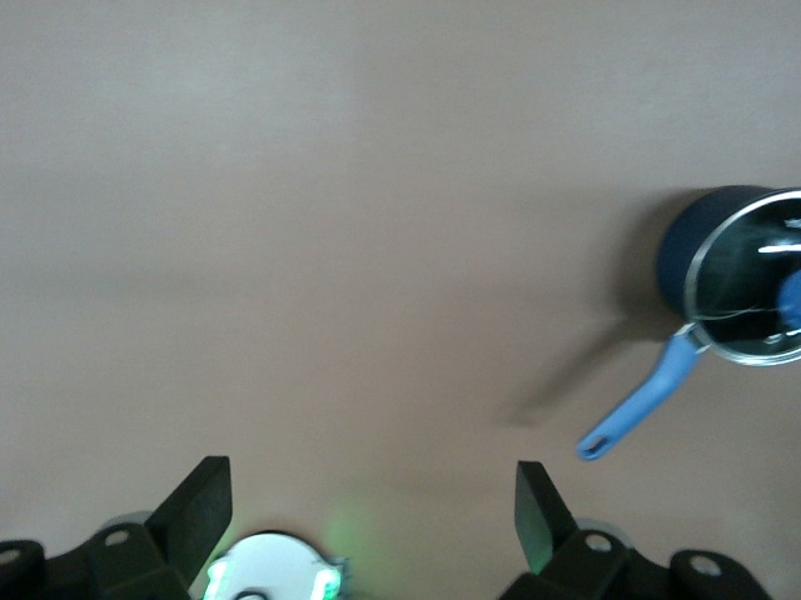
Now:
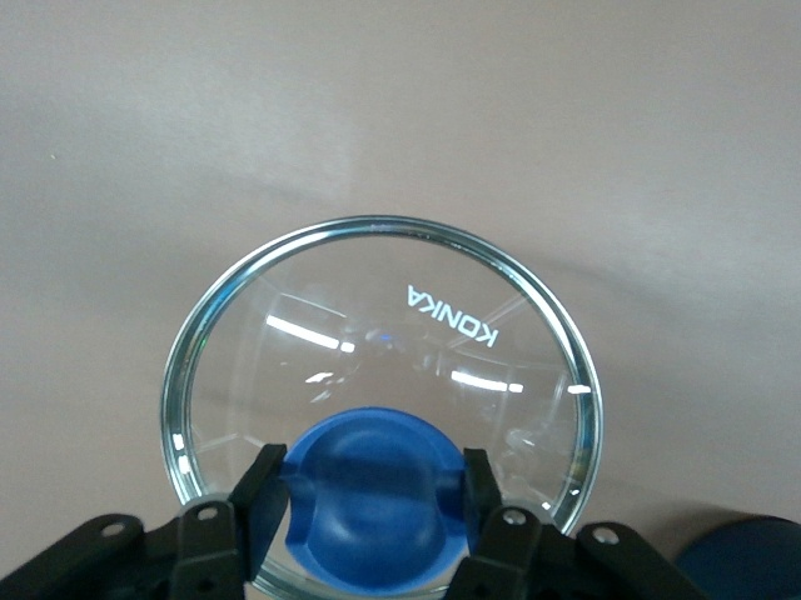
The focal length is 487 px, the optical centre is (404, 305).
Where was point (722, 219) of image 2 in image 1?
out of view
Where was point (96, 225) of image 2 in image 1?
[178, 80]
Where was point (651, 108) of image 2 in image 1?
out of view
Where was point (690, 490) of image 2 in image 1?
[667, 179]
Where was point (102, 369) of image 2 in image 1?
[208, 194]
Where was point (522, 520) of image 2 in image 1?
on the gripper
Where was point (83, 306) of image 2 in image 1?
[183, 148]
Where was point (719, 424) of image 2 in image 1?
[678, 117]
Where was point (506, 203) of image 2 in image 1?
out of view
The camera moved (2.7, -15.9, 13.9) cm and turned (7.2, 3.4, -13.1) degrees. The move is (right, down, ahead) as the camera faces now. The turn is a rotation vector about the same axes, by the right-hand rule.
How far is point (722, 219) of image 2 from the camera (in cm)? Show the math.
Same point in image 1: out of view, so can't triangulate
Estimated depth ≈ 35.3 cm
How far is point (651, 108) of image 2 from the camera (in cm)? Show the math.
Same point in image 1: out of view, so can't triangulate
Estimated depth ≈ 34.0 cm
